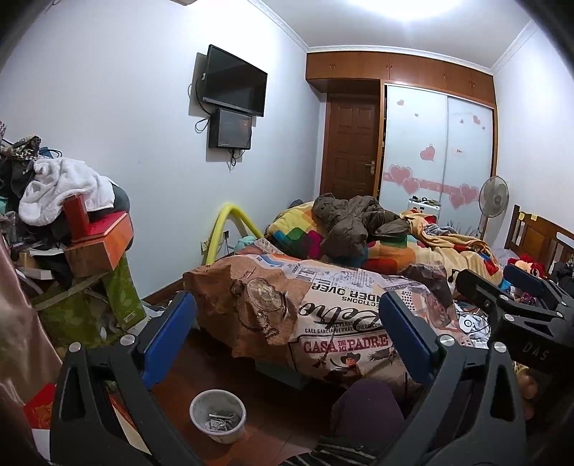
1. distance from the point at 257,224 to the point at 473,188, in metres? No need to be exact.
roughly 2.5 m
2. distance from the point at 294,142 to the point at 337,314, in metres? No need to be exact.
roughly 2.3 m
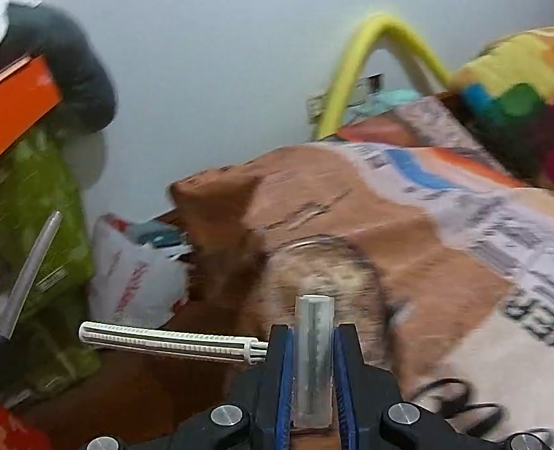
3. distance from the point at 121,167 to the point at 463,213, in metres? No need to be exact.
roughly 0.9 m
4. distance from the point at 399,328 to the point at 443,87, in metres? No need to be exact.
roughly 1.4 m
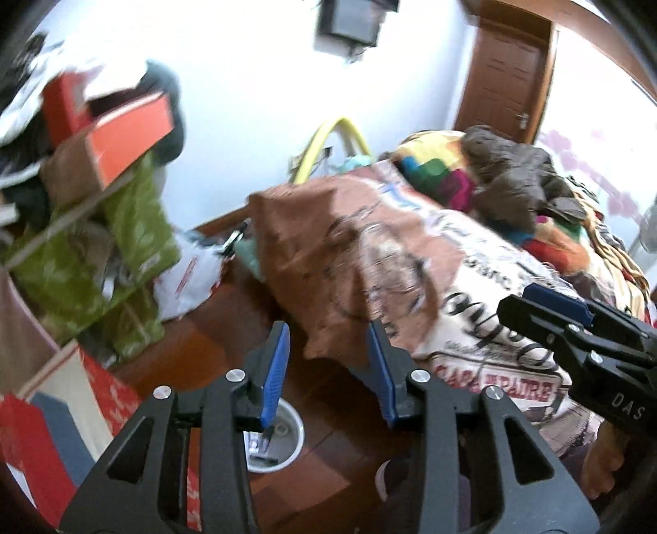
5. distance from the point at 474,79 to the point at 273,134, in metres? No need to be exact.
roughly 2.5 m
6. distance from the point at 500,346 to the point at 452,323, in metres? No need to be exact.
roughly 0.1 m
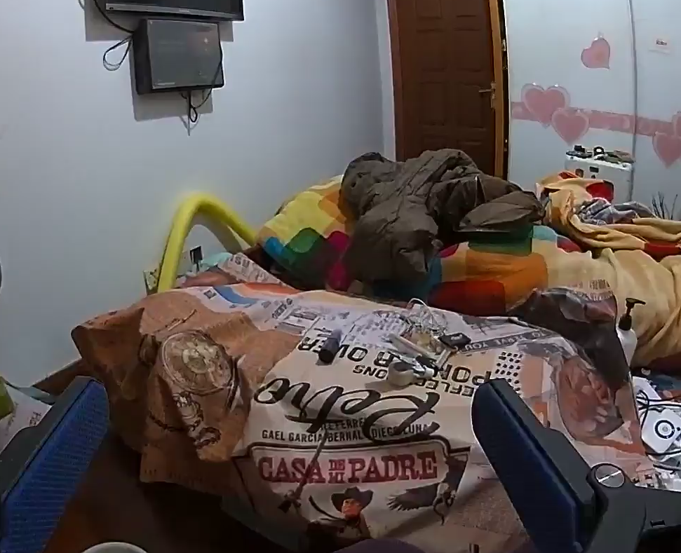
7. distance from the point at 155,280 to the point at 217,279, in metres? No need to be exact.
roughly 0.7 m
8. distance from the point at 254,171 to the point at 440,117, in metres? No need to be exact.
roughly 1.7 m
